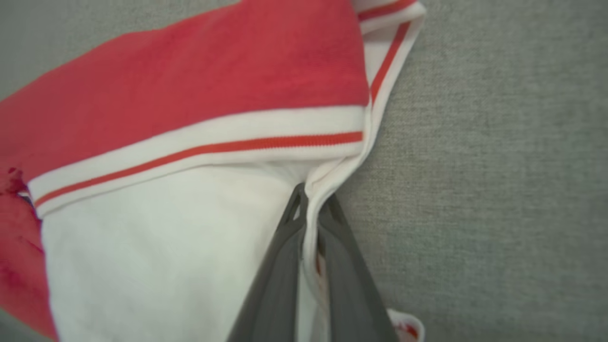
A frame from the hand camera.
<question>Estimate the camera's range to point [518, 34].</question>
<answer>8.5cm</answer>
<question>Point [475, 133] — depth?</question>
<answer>8.4cm</answer>
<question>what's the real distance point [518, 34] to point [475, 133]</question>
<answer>4.3cm</answer>
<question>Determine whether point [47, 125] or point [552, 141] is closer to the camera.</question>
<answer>Point [552, 141]</answer>
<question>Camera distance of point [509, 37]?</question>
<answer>8.6cm</answer>
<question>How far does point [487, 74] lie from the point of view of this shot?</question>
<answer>8.6cm</answer>
